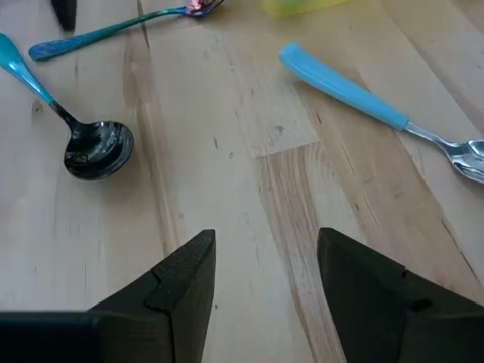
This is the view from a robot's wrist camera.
Input: Move the end effector until it points at the blue handle at pixel column 3, row 53 — how far in each direction, sideways and vertical?
Output: left: 190 mm and up: 65 mm
Input: how much do we shift the wrist sideways to center the fingers on the blue-handled spoon at pixel column 101, row 140
Output: left: 88 mm
Input: How far apart sideways are the gripper tips and the teal-handled spoon at pixel column 45, row 50, and in what direction?
Output: left: 157 mm
Input: Could you work out the full three-part move from my fingertips to the light-blue stick-like handle at pixel column 303, row 65?
Output: right: 30 mm, up: 56 mm and forward: 119 mm
Input: Self-check: in my camera frame, up or down to aim at the teal-handled spoon at pixel column 45, row 50?
Output: up
